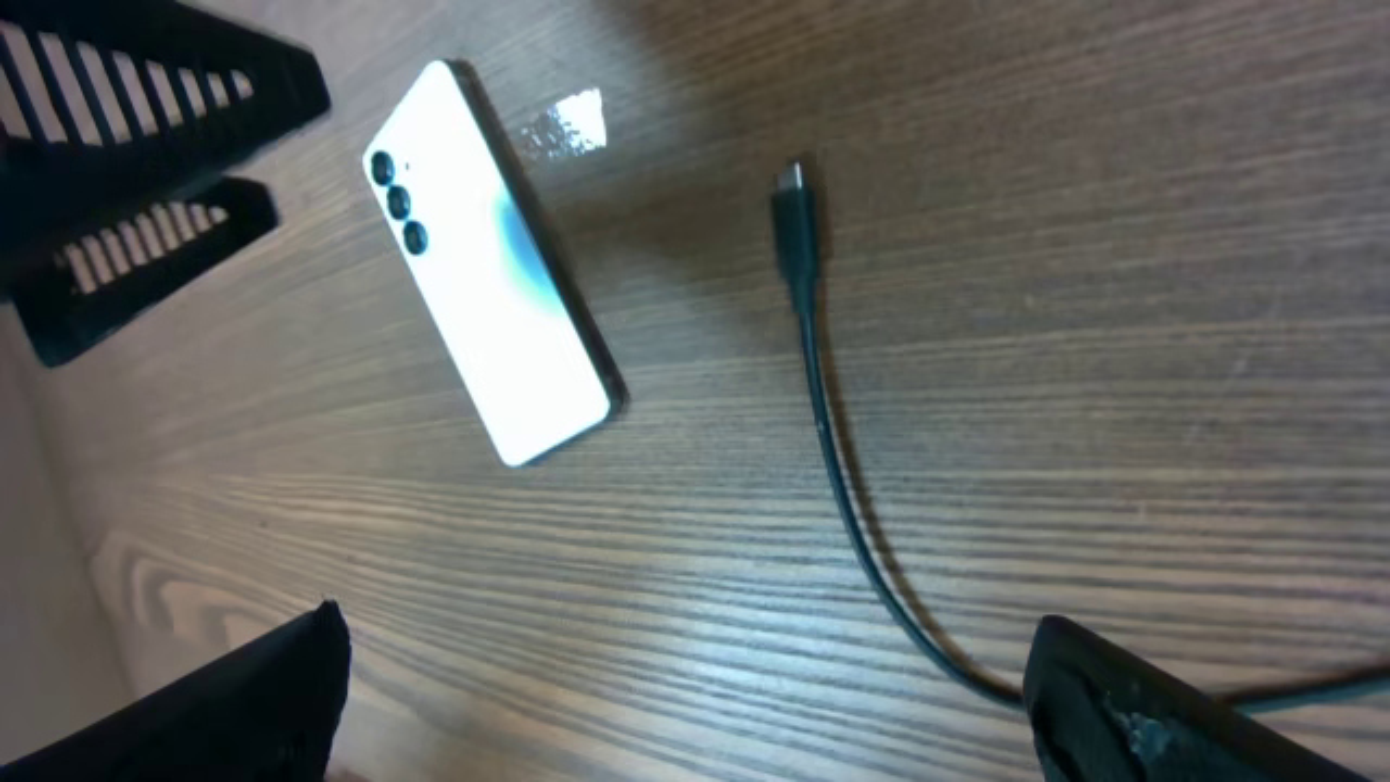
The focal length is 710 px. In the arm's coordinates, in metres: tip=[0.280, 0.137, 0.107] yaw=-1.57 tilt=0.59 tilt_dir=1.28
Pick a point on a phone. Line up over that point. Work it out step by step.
Phone: pixel (441, 166)
Spot straight below the gripper: (928, 420)
Error right in the image ≈ -0.193 m
Error up in the image ≈ 0.070 m
Image right, in the arm's axes = (cos(yaw), sin(yaw)) = (cos(-1.57), sin(-1.57)) = (0.001, -1.000)
Image up, in the arm's axes = (-sin(yaw), cos(yaw)) = (1.000, 0.001)
Move = error right · image right + error up · image up = -0.193 · (0.001, -1.000) + 0.070 · (1.000, 0.001) = (0.070, 0.193) m
Target = tip + move = (0.280, 0.137) + (0.070, 0.193) = (0.350, 0.330) m
Distance to move = √(0.070² + 0.193²) = 0.205 m
Lined up already (within 0.02 m)? 0.205 ≥ 0.02, so no
